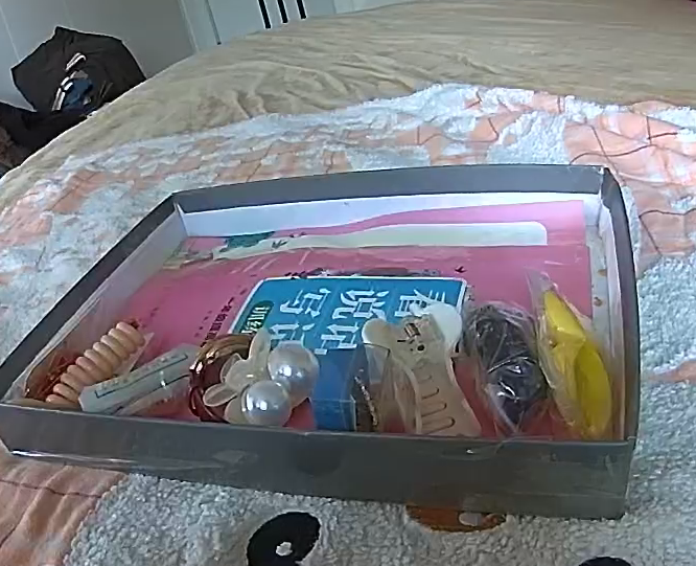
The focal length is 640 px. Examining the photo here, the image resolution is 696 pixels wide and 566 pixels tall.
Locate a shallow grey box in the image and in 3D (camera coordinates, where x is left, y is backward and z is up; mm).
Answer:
[317, 461], at (11, -225, -64)

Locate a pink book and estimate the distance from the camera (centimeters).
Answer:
(202,299), 38.1 centimeters

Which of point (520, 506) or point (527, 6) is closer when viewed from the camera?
point (520, 506)

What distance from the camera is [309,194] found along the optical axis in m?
0.430

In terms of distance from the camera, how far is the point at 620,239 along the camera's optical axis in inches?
12.10

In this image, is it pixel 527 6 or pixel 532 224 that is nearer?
pixel 532 224

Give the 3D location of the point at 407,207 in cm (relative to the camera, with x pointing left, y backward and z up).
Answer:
(-3.8, -41.1, 4.9)

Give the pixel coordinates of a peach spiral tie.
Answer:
(108, 354)

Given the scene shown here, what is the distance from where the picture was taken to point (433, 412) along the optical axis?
0.770 feet

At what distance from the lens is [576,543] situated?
19.5 centimetres

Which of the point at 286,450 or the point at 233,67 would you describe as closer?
the point at 286,450

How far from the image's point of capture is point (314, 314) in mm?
339

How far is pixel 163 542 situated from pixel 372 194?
26.1 centimetres

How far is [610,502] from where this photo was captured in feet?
0.643

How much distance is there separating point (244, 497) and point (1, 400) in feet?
0.498

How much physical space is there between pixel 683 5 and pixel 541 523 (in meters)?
1.442

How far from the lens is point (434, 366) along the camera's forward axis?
240mm

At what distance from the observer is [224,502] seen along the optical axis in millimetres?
243

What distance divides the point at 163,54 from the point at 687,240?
325.4 centimetres

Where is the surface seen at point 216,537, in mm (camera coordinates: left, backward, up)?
(50, -224, -94)
